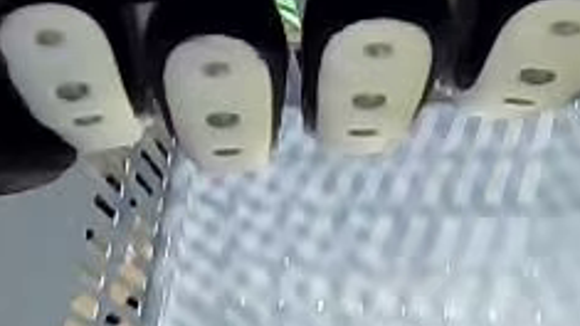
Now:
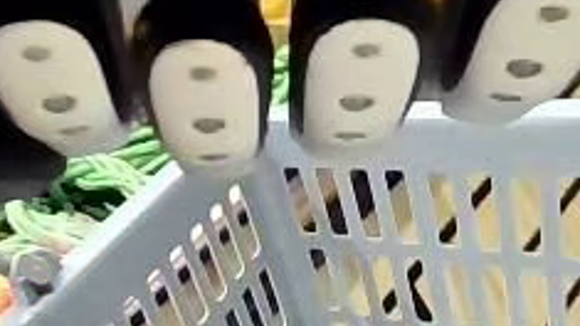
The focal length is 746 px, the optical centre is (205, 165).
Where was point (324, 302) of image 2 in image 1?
hidden
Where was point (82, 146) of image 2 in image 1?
on the gripper
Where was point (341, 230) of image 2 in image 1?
hidden
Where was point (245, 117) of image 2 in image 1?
on the gripper
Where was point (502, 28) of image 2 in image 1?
on the gripper
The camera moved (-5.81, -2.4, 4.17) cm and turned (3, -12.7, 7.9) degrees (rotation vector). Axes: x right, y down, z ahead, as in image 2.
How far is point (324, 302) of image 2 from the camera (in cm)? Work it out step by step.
Match in image 1: hidden, so can't triangulate
Estimated depth ≈ 33.2 cm
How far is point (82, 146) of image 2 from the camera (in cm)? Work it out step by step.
Match in image 1: it moves with the camera, so can't triangulate
Estimated depth ≈ 10.0 cm
